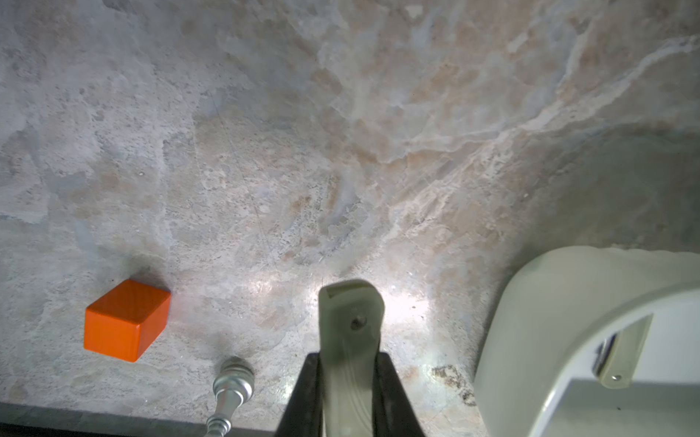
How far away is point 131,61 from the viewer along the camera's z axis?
12.3 centimetres

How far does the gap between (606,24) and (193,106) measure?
0.210m

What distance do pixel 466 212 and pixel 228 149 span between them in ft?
0.468

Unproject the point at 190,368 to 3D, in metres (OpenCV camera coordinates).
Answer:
(-0.120, 0.105, 0.182)

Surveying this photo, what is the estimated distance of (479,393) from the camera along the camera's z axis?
0.579ft

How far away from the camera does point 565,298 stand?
0.404ft

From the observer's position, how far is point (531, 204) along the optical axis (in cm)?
15.2

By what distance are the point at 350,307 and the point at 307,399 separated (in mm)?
27

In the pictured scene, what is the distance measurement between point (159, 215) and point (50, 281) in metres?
0.091

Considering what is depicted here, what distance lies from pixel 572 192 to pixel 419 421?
7.79 inches

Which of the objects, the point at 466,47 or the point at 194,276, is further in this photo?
the point at 194,276

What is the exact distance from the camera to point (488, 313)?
17.5 cm

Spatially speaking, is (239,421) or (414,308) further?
(239,421)

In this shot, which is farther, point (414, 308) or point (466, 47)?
point (414, 308)

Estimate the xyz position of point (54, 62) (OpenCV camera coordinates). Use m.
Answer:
(-0.146, -0.073, 0.121)

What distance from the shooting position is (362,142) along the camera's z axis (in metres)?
0.138

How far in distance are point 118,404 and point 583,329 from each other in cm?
31.2

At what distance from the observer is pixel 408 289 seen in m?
0.167

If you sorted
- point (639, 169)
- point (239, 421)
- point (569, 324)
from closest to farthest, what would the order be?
point (569, 324) → point (639, 169) → point (239, 421)

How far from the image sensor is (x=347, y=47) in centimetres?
12.5

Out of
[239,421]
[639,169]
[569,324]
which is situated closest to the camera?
[569,324]

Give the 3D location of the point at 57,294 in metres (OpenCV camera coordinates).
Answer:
(-0.193, 0.047, 0.159)

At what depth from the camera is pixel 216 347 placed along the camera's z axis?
177 mm
